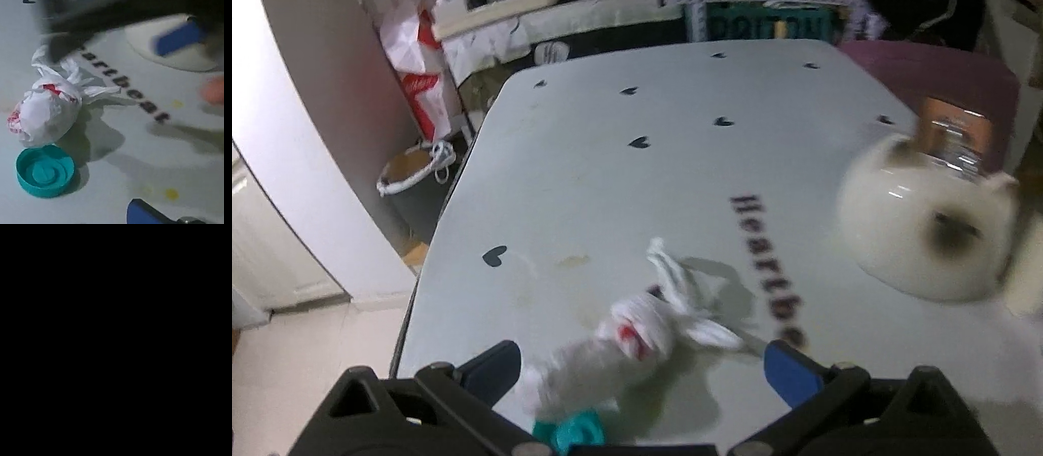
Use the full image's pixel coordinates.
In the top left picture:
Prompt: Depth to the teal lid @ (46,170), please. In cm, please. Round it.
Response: The camera is 26 cm from the teal lid @ (46,170).

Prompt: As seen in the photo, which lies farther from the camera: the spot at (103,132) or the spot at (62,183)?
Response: My answer is the spot at (103,132).

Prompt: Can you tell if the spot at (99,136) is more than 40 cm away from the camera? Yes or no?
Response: No

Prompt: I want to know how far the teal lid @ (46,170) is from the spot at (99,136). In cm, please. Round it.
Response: About 8 cm.

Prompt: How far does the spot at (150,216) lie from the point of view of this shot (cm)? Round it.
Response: Approximately 12 cm.

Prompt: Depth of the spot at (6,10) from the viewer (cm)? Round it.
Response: It's 51 cm away.

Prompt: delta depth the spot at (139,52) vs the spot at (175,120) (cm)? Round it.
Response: It's 10 cm deeper.

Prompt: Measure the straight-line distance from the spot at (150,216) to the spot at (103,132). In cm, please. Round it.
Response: Approximately 21 cm.

